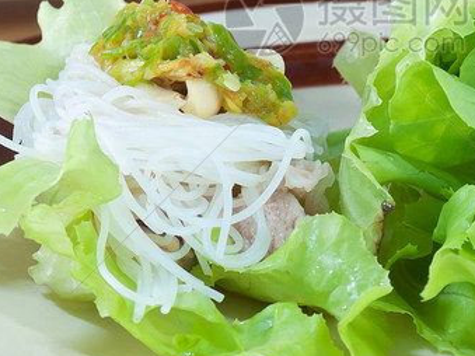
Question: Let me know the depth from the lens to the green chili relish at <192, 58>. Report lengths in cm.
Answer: 34.6 centimetres.

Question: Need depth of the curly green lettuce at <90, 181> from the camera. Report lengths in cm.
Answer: 32.6 centimetres.

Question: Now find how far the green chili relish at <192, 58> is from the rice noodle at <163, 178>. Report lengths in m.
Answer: 0.023 metres.

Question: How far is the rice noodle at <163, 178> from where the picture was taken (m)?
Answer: 0.341 metres.

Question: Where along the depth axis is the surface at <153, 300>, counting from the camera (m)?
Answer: 0.321 metres.

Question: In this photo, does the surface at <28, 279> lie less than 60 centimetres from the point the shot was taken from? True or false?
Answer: True.

